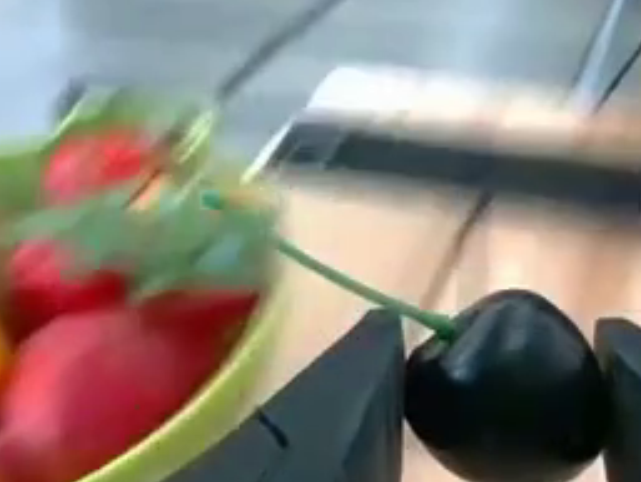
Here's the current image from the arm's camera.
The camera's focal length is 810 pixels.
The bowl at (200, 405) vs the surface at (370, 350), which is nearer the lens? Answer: The surface at (370, 350).
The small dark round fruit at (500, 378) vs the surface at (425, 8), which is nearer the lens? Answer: The small dark round fruit at (500, 378).
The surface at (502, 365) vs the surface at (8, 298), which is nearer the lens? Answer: The surface at (502, 365).
